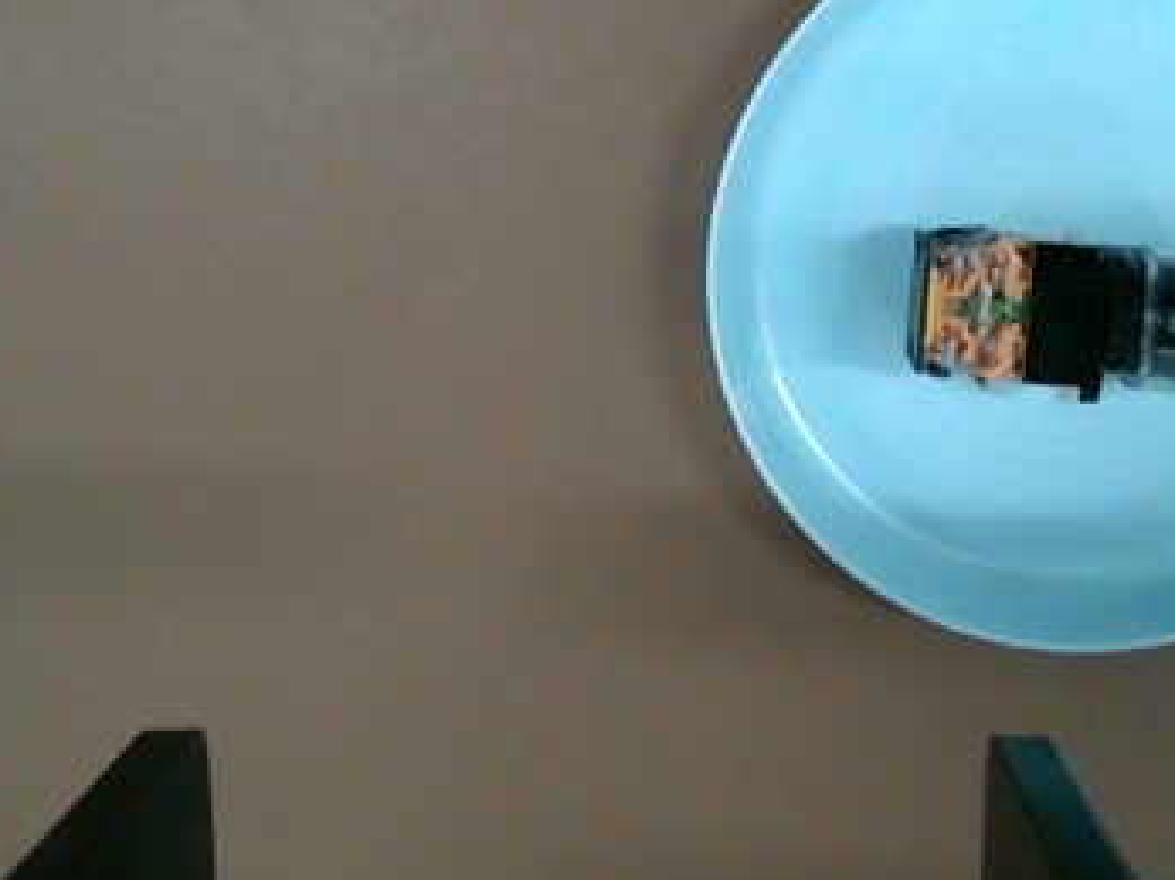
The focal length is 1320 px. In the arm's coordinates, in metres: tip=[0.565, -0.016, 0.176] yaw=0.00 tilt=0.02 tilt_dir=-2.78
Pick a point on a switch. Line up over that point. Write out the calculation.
Switch: pixel (1057, 314)
Going straight down, the gripper lands at: (654, 484)
Offset right in the picture ≈ 0.095 m
Offset up in the picture ≈ 0.046 m
Picture right, in the arm's axes = (cos(yaw), sin(yaw)) = (cos(0.00), sin(0.00)) = (1.000, 0.000)
Picture up, in the arm's axes = (-sin(yaw), cos(yaw)) = (0.000, 1.000)
Move = offset right × picture right + offset up × picture up = 0.095 × (1.000, 0.000) + 0.046 × (0.000, 1.000) = (0.095, 0.046) m
Goal = tip + move = (0.565, -0.016) + (0.095, 0.046) = (0.660, 0.030) m
Distance to move = √(0.095² + 0.046²) = 0.106 m
Already lined up (within 0.02 m)? 0.106 ≥ 0.02, so no
